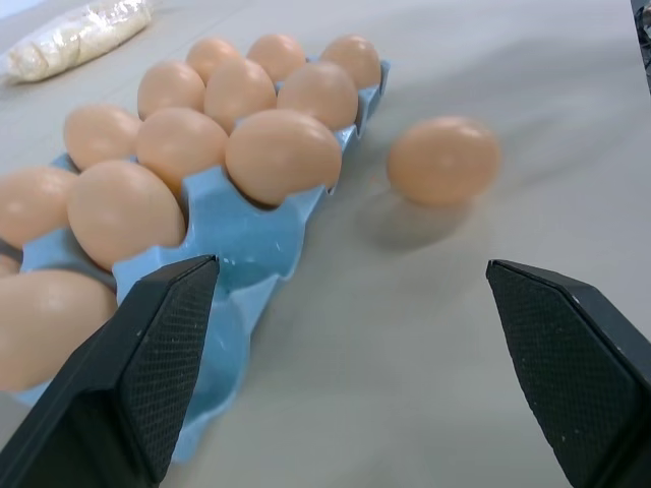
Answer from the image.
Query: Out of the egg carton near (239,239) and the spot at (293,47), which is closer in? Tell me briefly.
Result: The egg carton near (239,239) is closer.
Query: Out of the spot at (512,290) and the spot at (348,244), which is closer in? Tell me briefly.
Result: The spot at (512,290) is closer.
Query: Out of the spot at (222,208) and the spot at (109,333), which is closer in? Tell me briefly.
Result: The spot at (109,333) is closer.
